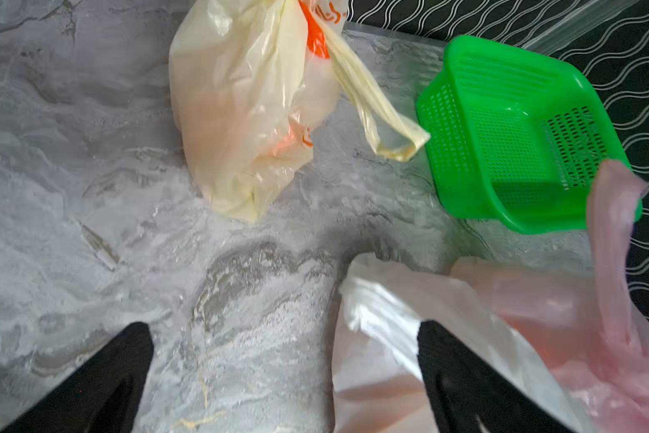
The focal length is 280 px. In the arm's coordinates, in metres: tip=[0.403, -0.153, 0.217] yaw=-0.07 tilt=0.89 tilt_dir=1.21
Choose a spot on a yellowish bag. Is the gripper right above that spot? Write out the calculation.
Yellowish bag: at (262, 59)
Spot straight below the gripper: (217, 312)
Error right in the picture ≈ -0.001 m
Error up in the picture ≈ 0.160 m
Picture right, in the arm's axes = (cos(yaw), sin(yaw)) = (cos(-0.07), sin(-0.07)) = (0.998, -0.070)
Picture up, in the arm's axes = (-sin(yaw), cos(yaw)) = (0.070, 0.998)
Move = error right · picture right + error up · picture up = -0.001 · (0.998, -0.070) + 0.160 · (0.070, 0.998) = (0.010, 0.160) m
New position = tip + move = (0.403, -0.153) + (0.010, 0.160) = (0.413, 0.007) m
Length of the move = √(0.010² + 0.160²) = 0.160 m
Lined up (within 0.02 m)? 0.160 ≥ 0.02, so no
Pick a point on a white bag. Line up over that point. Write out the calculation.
White bag: at (369, 383)
Spot straight below the gripper: (217, 312)
Error right in the picture ≈ 0.131 m
Error up in the picture ≈ -0.053 m
Picture right, in the arm's axes = (cos(yaw), sin(yaw)) = (cos(-0.07), sin(-0.07)) = (0.998, -0.070)
Picture up, in the arm's axes = (-sin(yaw), cos(yaw)) = (0.070, 0.998)
Move = error right · picture right + error up · picture up = 0.131 · (0.998, -0.070) + (-0.053) · (0.070, 0.998) = (0.127, -0.062) m
New position = tip + move = (0.403, -0.153) + (0.127, -0.062) = (0.530, -0.215) m
Length of the move = √(0.127² + (-0.062)²) = 0.141 m
Lined up to begin with (within 0.02 m)? 0.141 ≥ 0.02, so no
